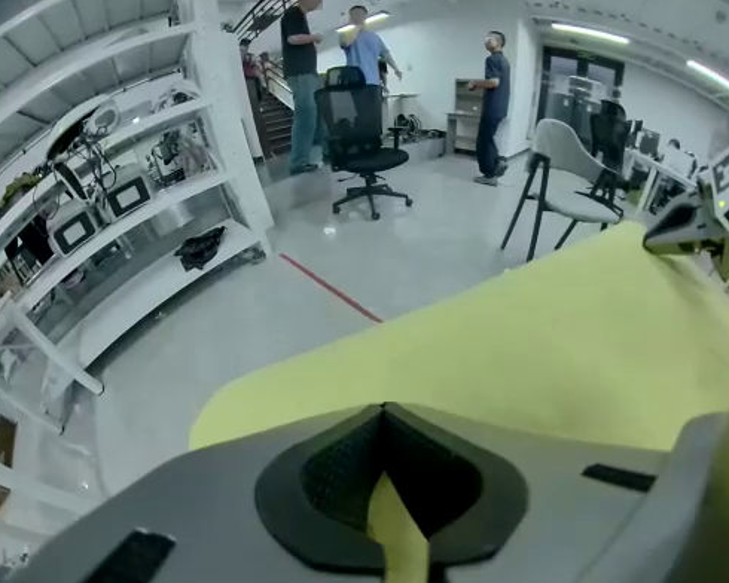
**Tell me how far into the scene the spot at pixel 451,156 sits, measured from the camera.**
The spot at pixel 451,156 sits about 319.2 centimeters away.

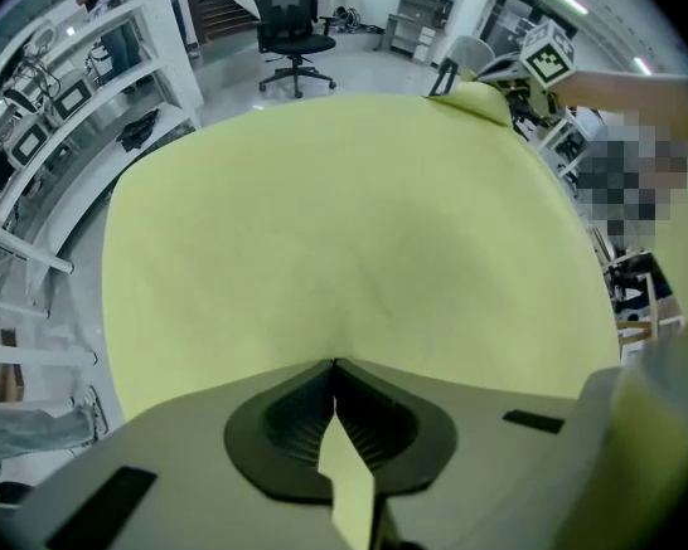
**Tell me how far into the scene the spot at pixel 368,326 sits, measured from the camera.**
The spot at pixel 368,326 sits about 12.7 centimeters away.

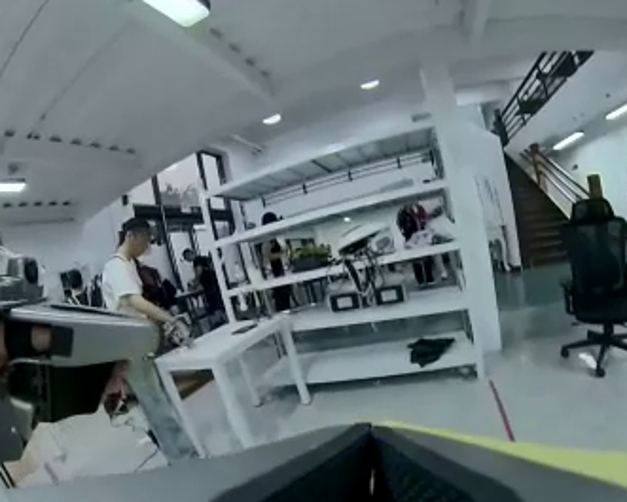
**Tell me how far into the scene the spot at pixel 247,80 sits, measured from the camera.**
The spot at pixel 247,80 sits about 228.0 centimeters away.

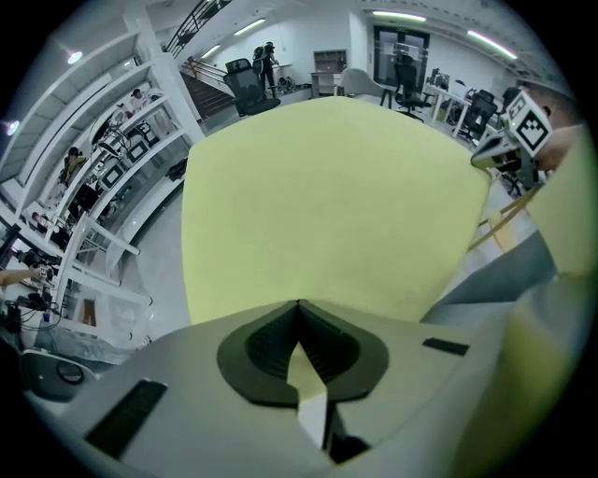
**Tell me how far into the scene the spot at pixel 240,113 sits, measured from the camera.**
The spot at pixel 240,113 sits about 146.3 centimeters away.

